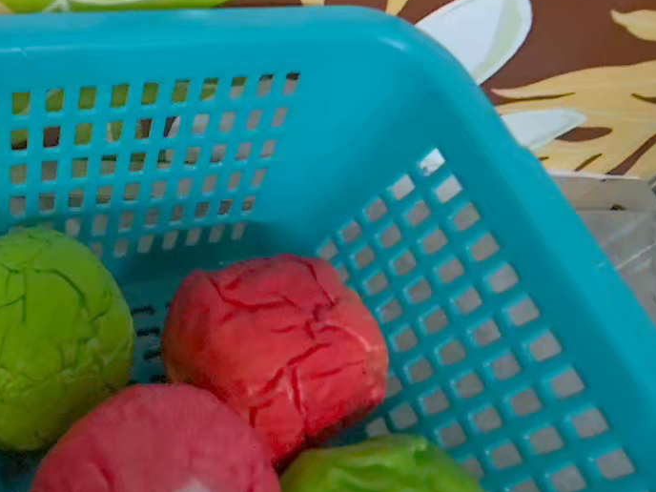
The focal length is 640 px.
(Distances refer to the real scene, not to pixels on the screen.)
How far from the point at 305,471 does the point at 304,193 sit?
0.350ft

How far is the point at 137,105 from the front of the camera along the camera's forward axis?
19.8 centimetres

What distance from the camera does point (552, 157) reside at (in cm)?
43.8

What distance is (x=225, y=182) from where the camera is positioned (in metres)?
0.249

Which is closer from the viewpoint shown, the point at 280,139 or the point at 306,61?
the point at 306,61

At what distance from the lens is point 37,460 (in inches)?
8.05

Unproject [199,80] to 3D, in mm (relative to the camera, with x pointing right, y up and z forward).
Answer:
(-41, 50, 206)

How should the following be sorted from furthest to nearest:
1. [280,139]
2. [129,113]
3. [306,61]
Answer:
[280,139], [306,61], [129,113]

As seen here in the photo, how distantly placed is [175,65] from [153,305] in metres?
0.101

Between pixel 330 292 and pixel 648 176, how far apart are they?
33.7 cm

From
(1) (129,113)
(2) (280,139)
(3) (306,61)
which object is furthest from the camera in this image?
(2) (280,139)

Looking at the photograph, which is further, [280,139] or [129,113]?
[280,139]

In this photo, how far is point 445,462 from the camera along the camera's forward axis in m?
0.206

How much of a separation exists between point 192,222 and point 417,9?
131 mm

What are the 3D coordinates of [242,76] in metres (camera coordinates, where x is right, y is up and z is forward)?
(-0.029, 0.054, 0.220)

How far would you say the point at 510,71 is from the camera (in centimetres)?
35.5

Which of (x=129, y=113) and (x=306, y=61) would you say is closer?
(x=129, y=113)

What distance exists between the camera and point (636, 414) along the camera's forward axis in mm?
204

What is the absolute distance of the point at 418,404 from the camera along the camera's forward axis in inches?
9.64

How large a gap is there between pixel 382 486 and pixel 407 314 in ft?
0.226

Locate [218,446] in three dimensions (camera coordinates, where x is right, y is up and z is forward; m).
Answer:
(-0.029, -0.049, 0.173)

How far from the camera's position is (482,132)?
0.229m
